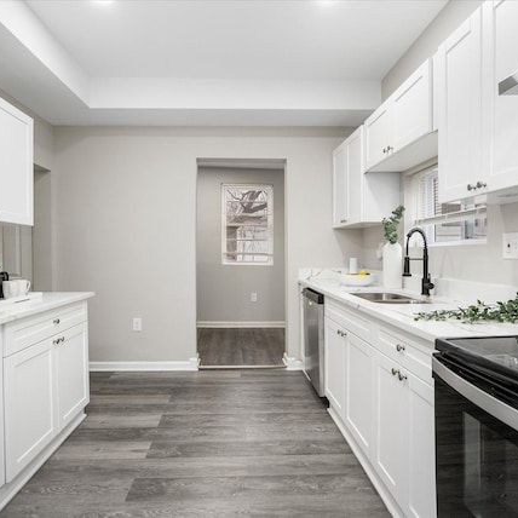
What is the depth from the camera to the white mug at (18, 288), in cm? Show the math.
Edge pixels: (2, 289), (30, 289)
Real size across the view ≈ 16.5 cm
Size in pixels = 30 − 2 = 28 px
Focal length ≈ 370 px
Depth = focal length × real size / size in pixels = 370 × 16.5 / 28 = 218.0 cm
